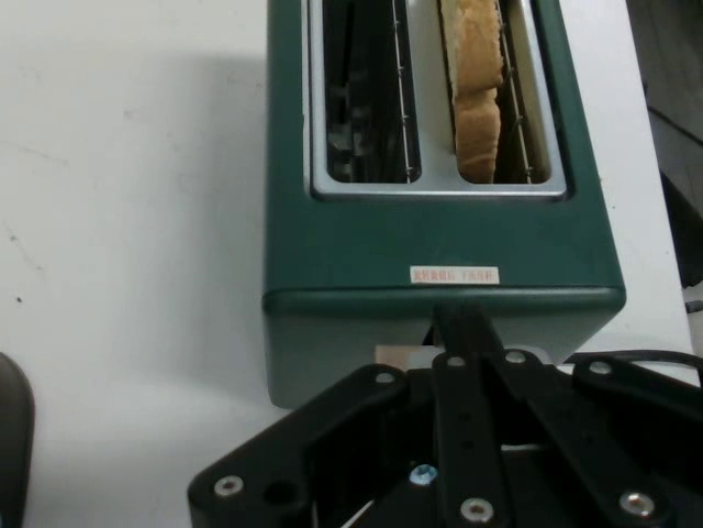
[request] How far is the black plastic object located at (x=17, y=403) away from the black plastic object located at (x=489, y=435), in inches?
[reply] 11.5
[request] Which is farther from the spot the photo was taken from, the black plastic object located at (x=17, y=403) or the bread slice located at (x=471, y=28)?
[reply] black plastic object
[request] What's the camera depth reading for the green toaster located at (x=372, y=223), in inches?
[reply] 9.1
